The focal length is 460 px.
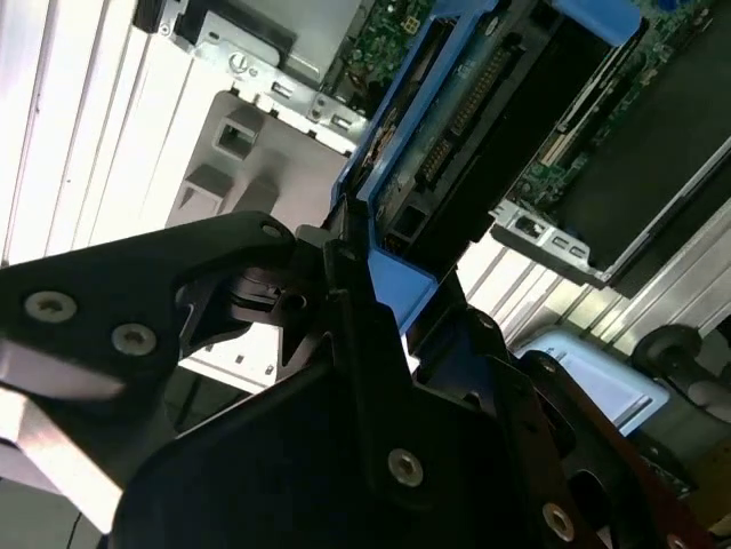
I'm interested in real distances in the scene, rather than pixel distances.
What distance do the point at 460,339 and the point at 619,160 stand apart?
343mm

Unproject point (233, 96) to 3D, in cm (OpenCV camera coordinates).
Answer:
(-11.9, -16.1, 41.4)

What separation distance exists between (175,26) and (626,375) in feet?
1.922

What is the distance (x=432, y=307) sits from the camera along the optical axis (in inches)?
5.41

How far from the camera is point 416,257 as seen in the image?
131 millimetres

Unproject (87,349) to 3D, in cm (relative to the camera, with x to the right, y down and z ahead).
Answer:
(-3.9, 1.1, 6.3)

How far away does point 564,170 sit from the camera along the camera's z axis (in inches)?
17.18

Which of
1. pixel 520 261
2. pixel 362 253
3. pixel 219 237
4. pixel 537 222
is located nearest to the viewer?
pixel 219 237

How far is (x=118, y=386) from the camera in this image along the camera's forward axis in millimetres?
62

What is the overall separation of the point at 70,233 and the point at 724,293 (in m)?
0.748

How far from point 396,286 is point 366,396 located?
57 millimetres

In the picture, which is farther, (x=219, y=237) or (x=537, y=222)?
(x=537, y=222)

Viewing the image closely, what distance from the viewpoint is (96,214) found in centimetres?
47.4

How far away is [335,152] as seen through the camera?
0.440m

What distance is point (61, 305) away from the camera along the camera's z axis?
6.6 centimetres

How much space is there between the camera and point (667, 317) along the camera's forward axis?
1.794 feet

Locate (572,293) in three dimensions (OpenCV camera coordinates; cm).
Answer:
(24.5, 2.4, 52.9)

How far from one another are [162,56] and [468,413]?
17.01 inches

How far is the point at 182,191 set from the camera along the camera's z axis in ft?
1.363

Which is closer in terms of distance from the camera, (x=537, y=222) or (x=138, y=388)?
(x=138, y=388)

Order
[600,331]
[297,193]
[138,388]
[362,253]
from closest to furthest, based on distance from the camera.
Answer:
1. [138,388]
2. [362,253]
3. [297,193]
4. [600,331]

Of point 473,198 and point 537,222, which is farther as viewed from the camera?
point 537,222

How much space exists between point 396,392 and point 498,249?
1.478 ft
